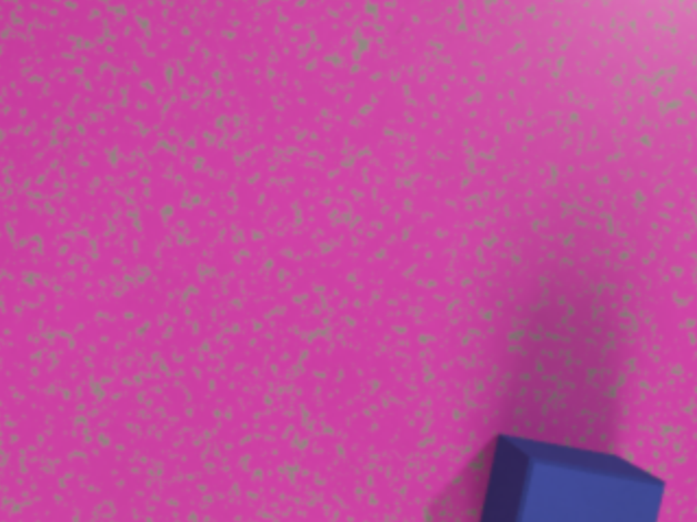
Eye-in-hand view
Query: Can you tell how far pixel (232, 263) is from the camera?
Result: Its depth is about 185 mm.
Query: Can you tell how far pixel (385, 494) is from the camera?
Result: Its depth is about 187 mm.
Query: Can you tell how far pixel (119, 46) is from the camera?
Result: Its depth is about 184 mm.
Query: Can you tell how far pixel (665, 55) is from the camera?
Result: Its depth is about 192 mm.
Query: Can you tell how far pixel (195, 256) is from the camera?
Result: Its depth is about 185 mm.
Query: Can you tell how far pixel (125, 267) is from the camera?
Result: Its depth is about 184 mm.
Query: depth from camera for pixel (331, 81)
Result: Approximately 187 mm.
